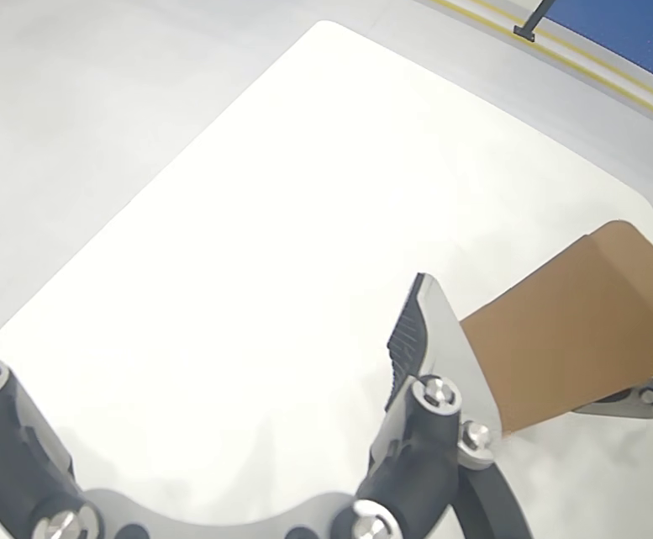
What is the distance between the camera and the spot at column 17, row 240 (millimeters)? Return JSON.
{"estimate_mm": 857}

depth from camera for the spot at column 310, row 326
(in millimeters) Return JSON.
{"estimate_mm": 341}

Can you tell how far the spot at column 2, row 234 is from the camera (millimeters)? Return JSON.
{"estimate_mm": 848}

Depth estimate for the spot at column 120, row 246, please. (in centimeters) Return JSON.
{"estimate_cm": 30.0}

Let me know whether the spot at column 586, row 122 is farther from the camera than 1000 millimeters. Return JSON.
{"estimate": true}

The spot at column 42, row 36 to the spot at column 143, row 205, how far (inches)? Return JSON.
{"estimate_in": 60.7}

